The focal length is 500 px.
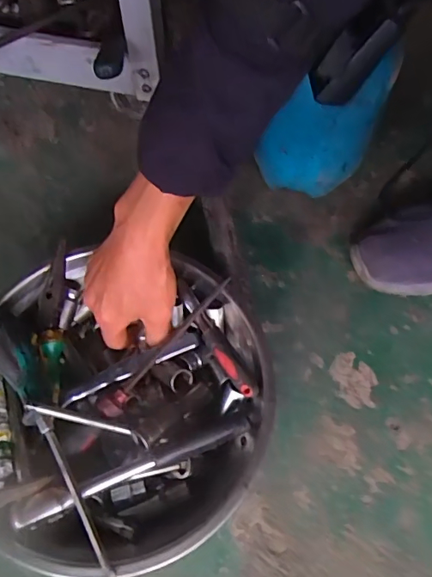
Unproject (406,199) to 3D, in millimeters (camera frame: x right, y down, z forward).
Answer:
(227, -107, 601)

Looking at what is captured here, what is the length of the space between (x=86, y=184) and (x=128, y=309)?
0.252 m

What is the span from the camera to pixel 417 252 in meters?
0.519

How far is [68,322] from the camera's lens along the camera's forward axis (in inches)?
18.60

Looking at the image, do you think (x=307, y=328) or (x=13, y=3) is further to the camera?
(x=13, y=3)

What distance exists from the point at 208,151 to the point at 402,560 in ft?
1.209

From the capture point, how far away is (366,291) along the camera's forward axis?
548 millimetres

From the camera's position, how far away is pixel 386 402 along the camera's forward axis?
48.9 centimetres

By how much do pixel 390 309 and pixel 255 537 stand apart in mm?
263

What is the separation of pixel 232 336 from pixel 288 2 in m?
0.287

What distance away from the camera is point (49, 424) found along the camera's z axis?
0.399 meters

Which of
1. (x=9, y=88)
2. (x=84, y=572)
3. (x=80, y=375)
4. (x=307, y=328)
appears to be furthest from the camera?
(x=9, y=88)

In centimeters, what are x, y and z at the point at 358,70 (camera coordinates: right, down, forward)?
(9.6, -14.7, 33.3)

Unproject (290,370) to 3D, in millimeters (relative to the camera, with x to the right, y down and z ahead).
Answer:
(72, 78, 487)

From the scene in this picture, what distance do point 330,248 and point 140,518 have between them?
345 millimetres

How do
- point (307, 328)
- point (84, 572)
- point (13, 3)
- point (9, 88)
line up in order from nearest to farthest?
point (84, 572) → point (307, 328) → point (13, 3) → point (9, 88)

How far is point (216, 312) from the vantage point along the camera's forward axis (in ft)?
1.505

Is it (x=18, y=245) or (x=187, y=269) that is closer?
(x=187, y=269)

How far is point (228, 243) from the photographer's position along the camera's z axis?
50.4cm

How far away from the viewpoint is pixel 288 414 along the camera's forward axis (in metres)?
0.479

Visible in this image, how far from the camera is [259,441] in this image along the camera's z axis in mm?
409

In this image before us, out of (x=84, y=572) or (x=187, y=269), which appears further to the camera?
(x=187, y=269)

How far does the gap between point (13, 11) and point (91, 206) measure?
10.38 inches
